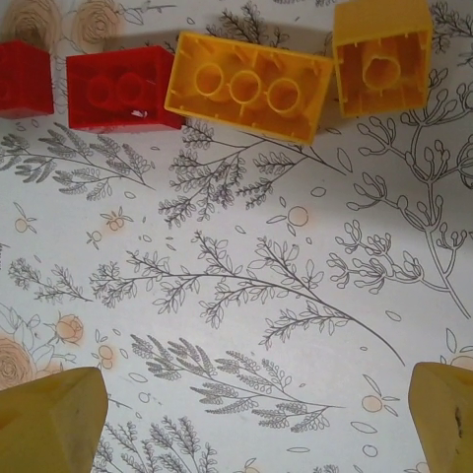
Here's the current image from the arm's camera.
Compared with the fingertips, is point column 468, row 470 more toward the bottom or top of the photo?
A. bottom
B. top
A

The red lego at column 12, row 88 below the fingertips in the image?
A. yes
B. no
B

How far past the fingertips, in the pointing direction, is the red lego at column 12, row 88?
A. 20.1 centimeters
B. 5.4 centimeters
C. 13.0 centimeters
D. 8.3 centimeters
C

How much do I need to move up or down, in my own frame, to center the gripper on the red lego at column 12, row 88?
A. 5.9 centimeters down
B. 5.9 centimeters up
B

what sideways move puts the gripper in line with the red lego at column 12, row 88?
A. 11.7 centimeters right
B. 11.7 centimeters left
B

